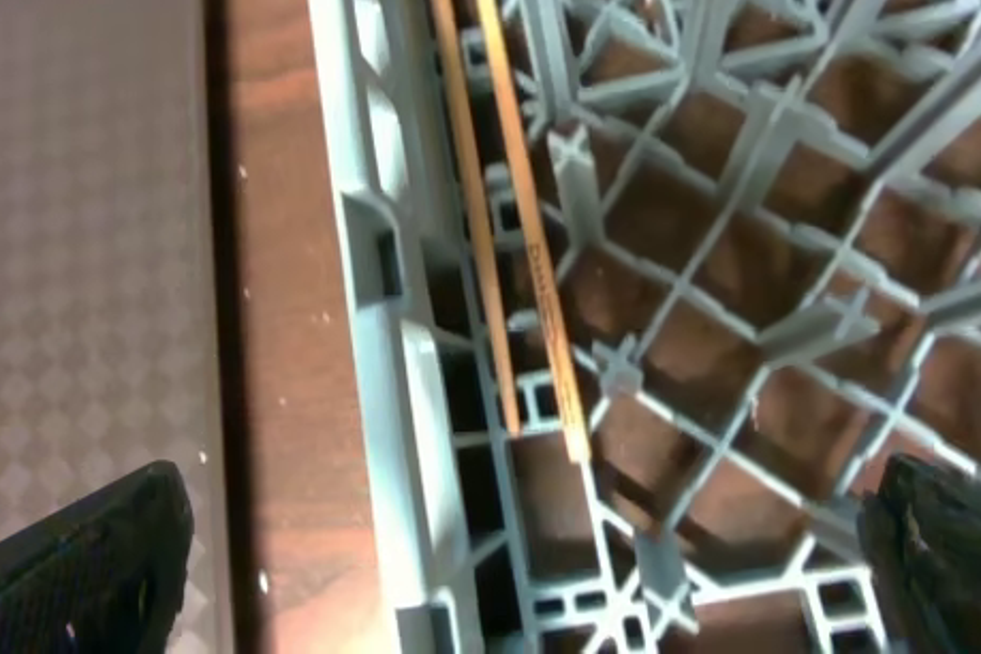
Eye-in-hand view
Tool tip moves 3 in along its heading. Still short of the chopsticks at (528, 210) afterwards?
Yes
Hey, is the hand aimed at the chopsticks at (528, 210) to within about 0.9 in?
Yes
